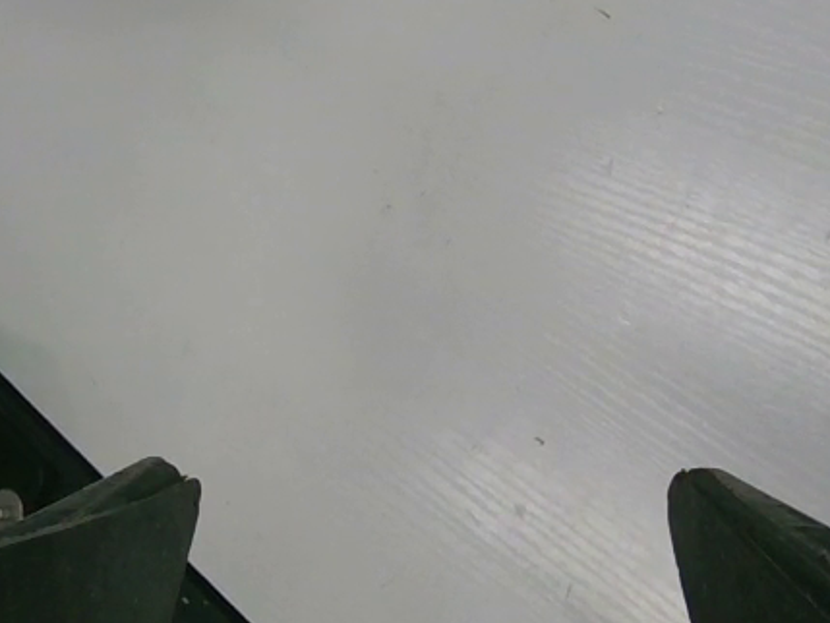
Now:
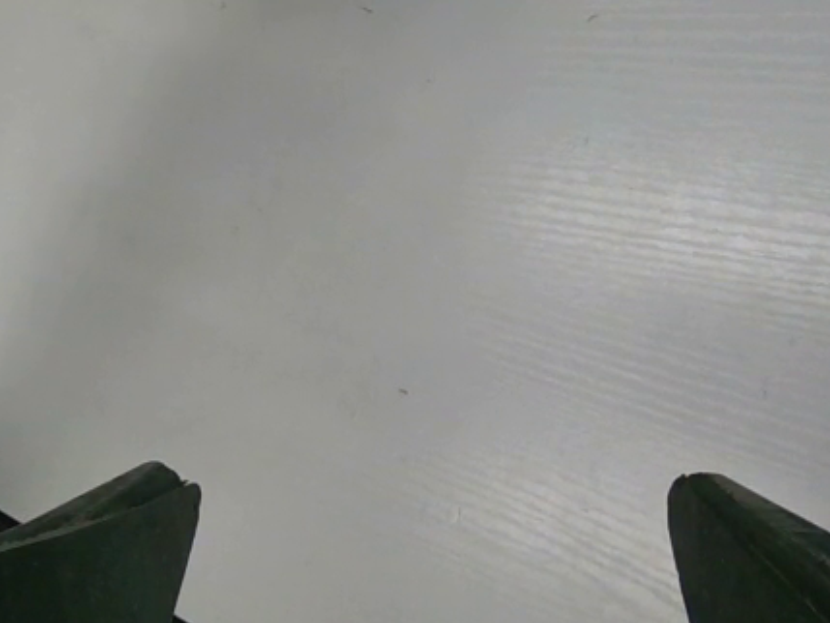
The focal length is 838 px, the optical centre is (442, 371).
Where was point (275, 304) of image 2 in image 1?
[412, 302]
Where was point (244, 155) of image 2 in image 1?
[416, 131]
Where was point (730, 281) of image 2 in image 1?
out of view
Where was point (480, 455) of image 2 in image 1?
[608, 534]
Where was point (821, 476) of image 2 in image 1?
out of view
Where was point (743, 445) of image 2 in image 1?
out of view
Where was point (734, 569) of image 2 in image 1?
on the gripper
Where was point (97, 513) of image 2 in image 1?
on the gripper
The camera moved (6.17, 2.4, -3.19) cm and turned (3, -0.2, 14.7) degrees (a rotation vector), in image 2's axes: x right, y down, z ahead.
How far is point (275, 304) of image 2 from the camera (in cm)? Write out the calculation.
Match in image 1: (412, 302)
Lens distortion: small
With the camera's turn undone = (412, 302) rotated by (-3, 0.2, -14.7) degrees = (404, 355)
Disparity in x = 404 − 275 = 129 px
Pixels from centre = 404 − 442 = -38 px
Depth = (focal length × move right − pixels from centre × move ahead) ÷ disparity = (838 × 6.17 − (-38) × (-3.19)) ÷ 129 = (5170.46 − 121.22) ÷ 129 = 5049.24 ÷ 129 = 39.1 cm
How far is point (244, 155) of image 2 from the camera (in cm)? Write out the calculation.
Match in image 1: (416, 131)
Lens distortion: small
With the camera's turn undone = (416, 131) rotated by (-3, 0.2, -14.7) degrees = (366, 191)
Disparity in x = 366 − 244 = 122 px
Pixels from centre = 366 − 442 = -76 px
Depth = (focal length × move right − pixels from centre × move ahead) ÷ disparity = (838 × 6.17 − (-76) × (-3.19)) ÷ 122 = (5170.46 − 242.44) ÷ 122 = 4928.02 ÷ 122 = 40.4 cm
